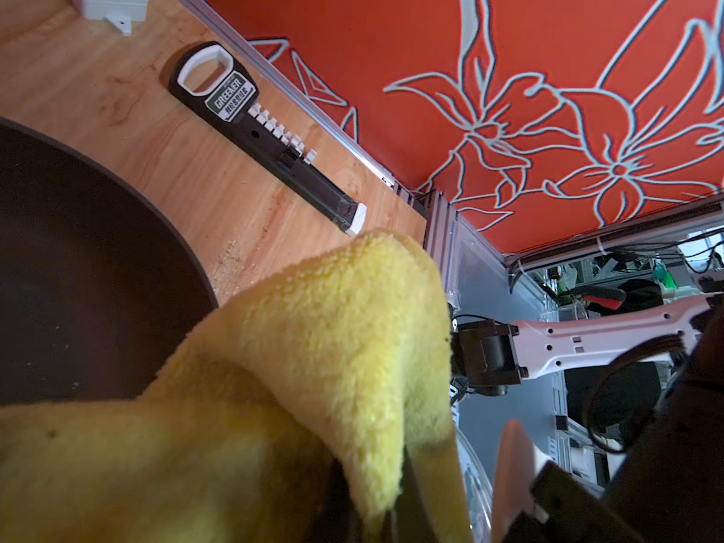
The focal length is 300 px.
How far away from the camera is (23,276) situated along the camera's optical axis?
0.225m

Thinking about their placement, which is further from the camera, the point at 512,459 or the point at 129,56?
the point at 129,56

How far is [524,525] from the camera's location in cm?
10.3

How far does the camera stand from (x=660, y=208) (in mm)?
530

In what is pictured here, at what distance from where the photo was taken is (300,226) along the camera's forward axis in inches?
15.75

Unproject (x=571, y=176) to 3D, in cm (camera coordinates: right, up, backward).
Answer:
(37.5, 15.9, -52.5)

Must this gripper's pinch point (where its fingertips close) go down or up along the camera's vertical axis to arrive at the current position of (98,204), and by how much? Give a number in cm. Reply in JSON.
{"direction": "up", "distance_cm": 9.2}

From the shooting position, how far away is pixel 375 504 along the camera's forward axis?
64 millimetres

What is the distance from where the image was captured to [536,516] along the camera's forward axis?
10.6 centimetres

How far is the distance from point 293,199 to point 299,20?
0.254 m

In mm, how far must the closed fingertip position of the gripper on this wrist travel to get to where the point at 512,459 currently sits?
68

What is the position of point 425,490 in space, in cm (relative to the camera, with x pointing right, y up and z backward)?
(1.7, -5.3, -8.0)

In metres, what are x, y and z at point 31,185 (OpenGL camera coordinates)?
(-0.217, 0.053, -0.206)

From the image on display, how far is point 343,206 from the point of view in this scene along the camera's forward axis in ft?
1.431

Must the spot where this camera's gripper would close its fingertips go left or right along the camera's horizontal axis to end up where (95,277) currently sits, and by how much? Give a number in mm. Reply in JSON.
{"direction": "left", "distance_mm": 209}

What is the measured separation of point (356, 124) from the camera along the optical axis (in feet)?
1.813

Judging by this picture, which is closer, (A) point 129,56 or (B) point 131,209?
(B) point 131,209

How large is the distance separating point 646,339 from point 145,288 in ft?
1.690

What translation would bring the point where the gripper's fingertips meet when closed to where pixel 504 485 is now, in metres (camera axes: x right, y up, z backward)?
(0.052, -0.030, -0.021)

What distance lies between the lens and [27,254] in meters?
0.223

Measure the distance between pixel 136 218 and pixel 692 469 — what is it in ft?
1.032

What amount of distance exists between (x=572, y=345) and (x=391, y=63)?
44.5 cm

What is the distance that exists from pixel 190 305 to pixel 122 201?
3.22 inches

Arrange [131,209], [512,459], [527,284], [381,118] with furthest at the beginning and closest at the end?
1. [527,284]
2. [381,118]
3. [131,209]
4. [512,459]

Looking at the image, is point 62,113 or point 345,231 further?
point 345,231

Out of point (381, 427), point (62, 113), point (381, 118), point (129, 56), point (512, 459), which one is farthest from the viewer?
point (381, 118)

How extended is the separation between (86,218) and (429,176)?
0.532 metres
